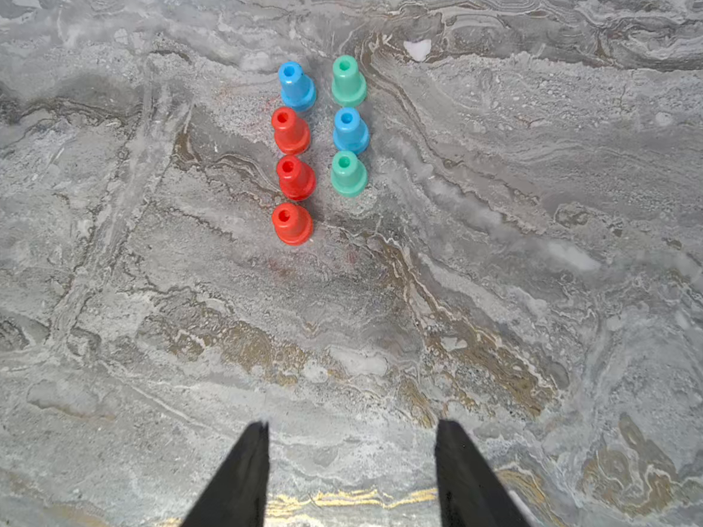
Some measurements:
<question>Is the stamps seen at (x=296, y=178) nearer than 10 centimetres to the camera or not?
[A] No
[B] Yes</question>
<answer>A</answer>
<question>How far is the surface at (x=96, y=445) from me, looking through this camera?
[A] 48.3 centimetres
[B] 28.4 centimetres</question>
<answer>B</answer>
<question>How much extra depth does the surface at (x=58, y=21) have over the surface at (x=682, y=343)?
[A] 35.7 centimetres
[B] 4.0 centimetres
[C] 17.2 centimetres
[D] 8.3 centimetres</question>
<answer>D</answer>
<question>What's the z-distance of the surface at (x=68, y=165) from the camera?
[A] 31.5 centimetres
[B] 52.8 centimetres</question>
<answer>A</answer>
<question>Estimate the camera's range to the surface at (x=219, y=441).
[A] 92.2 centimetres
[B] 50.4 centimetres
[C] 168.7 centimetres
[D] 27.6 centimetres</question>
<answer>D</answer>
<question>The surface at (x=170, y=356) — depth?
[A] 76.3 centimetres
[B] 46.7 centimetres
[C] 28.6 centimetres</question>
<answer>C</answer>
